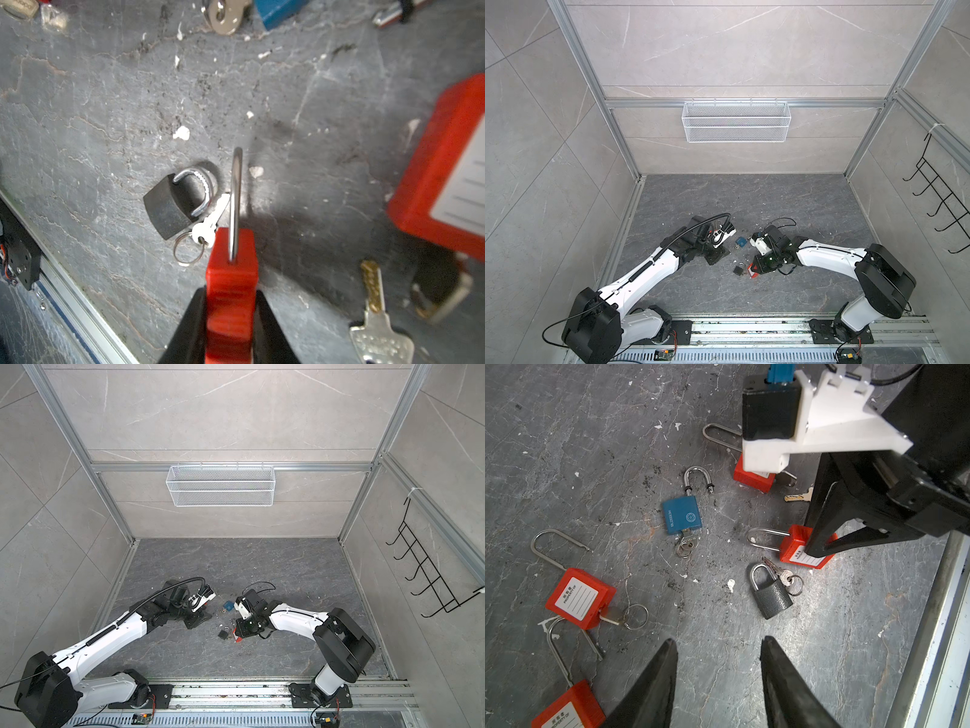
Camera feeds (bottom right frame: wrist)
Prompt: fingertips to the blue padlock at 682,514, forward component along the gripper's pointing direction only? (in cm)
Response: 14.6 cm

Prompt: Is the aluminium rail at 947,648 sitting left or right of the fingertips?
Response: right

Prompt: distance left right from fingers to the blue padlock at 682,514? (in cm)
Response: left 3.7 cm

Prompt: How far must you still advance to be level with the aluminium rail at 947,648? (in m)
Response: 0.078 m

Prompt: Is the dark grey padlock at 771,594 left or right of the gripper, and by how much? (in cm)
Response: right 5.6 cm

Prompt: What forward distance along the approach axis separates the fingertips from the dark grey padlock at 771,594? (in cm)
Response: 9.9 cm

